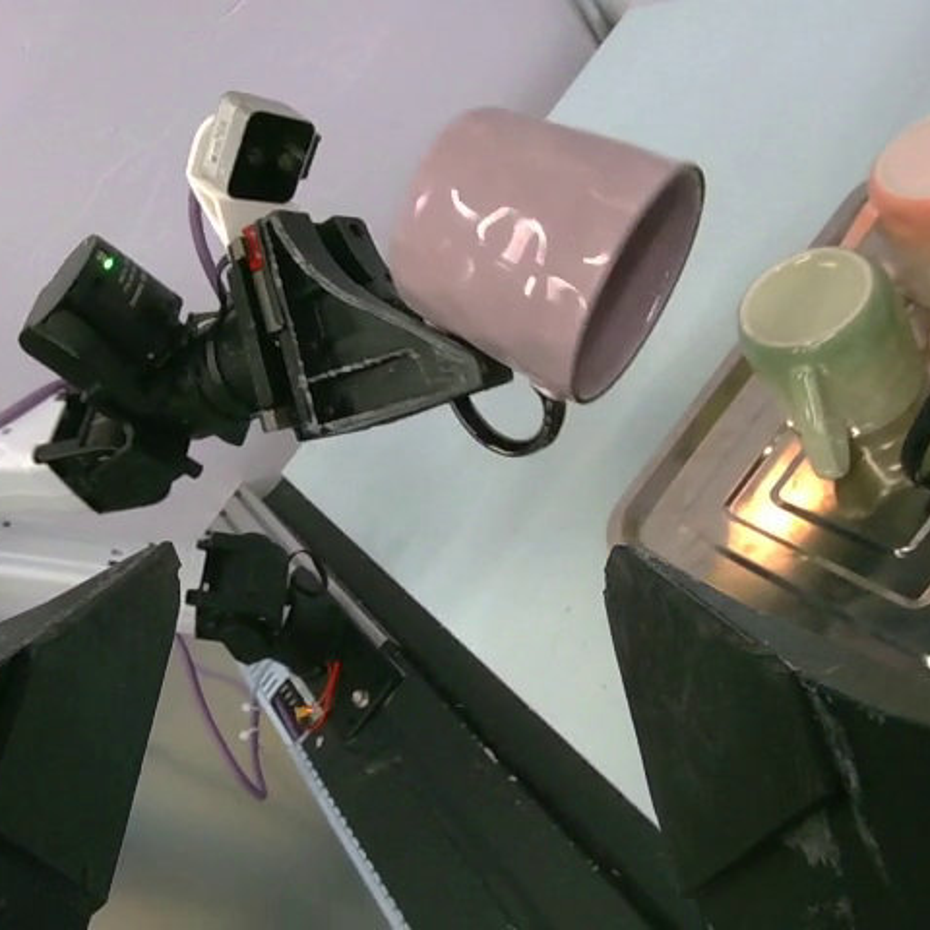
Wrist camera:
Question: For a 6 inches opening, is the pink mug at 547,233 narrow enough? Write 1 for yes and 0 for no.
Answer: 1

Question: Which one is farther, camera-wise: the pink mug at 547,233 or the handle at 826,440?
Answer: the handle

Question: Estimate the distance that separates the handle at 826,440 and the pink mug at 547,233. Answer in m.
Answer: 0.271 meters

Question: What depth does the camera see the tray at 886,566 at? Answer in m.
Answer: 0.411 meters

